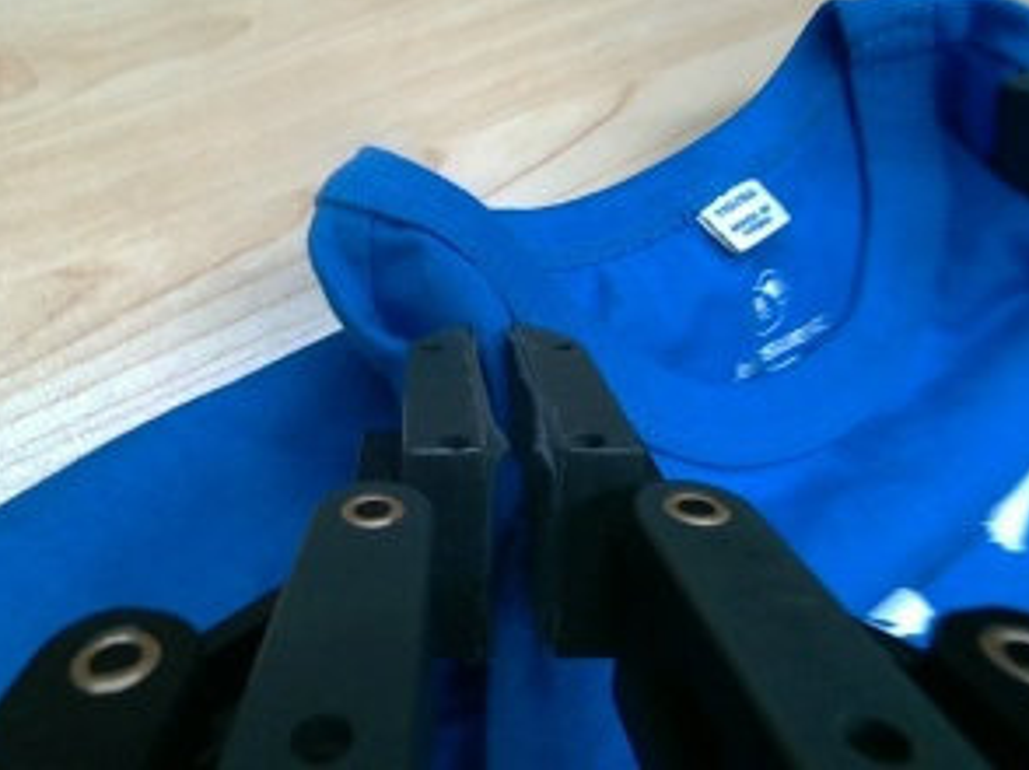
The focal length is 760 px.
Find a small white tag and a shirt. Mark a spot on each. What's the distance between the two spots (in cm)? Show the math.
Small white tag: at (743, 215), depth ≈ 15.9 cm
Shirt: at (757, 334), depth ≈ 15.6 cm
Offset across the image ≈ 2.5 cm
Depth offset = 15.9 - 15.6 = 0.3 cm
Distance = √(offset across the image² + depth offset²) = √(2.5² + 0.3²) = 2.5 cm
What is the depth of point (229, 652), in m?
0.066
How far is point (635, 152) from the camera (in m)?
0.194
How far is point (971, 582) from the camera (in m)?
0.140
